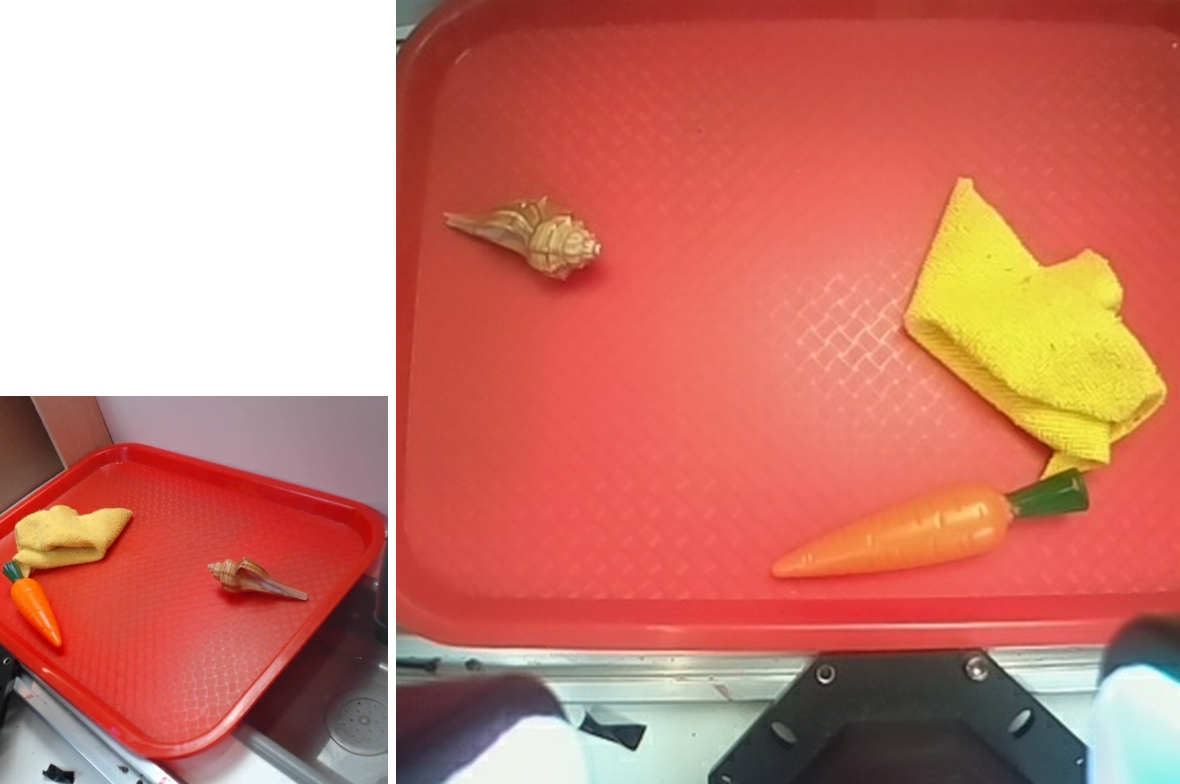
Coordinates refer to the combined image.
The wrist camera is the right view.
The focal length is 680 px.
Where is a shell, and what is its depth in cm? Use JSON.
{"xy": [534, 241], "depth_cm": 26.7}
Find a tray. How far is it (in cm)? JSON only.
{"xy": [842, 608], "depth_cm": 27.8}
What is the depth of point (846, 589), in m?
0.282
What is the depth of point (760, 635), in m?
0.272
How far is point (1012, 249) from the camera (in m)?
0.266
